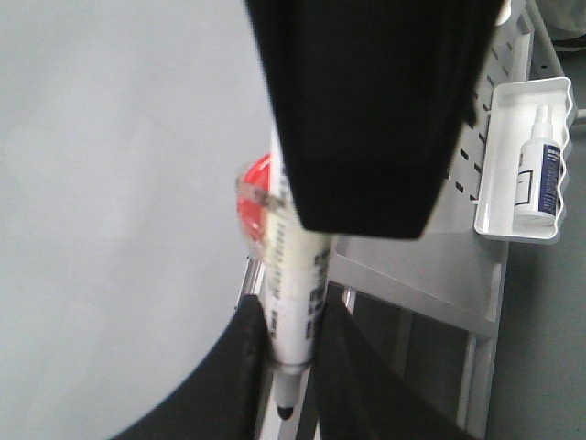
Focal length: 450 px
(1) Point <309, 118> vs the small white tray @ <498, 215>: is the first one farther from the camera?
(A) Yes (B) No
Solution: (B)
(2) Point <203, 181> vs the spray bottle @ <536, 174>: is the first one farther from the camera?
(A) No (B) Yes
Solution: (A)
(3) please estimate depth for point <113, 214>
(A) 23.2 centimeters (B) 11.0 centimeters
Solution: (A)
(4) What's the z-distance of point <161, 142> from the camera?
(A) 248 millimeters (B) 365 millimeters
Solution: (A)
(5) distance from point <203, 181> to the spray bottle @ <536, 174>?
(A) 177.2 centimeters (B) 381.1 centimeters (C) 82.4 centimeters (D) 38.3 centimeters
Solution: (D)
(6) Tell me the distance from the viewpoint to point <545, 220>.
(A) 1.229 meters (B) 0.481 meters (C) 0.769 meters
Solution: (B)
